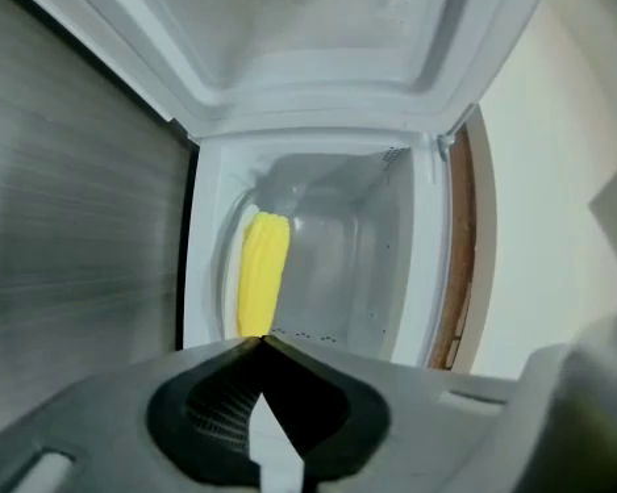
Prompt: What depth does the camera see the yellow corn cob at <263, 270> at (centimeters)? Number only.
Response: 21

Prompt: Measure the straight-line distance from the yellow corn cob at <263, 270> to the surface at <238, 320>. [centimeters] Number only.
Response: 6

Prompt: Check whether the surface at <105, 224> lies at a greater depth than the surface at <319, 331>. Answer yes or no.
Response: No.

Prompt: Looking at this photo, is the surface at <150, 291> or the surface at <238, 320> farther from where the picture was taken?
Response: surface at <238, 320>

Prompt: Work out how far the surface at <175, 266> is from the camera's viewpoint. [centimeters] Number only.
Response: 17

Prompt: How far away does the surface at <274, 222> sit from the point where this was shot (centimeters)? Number only.
Response: 21

Prompt: Along the viewing direction, how far away is the surface at <222, 195> (centimeters)? Number only.
Response: 18

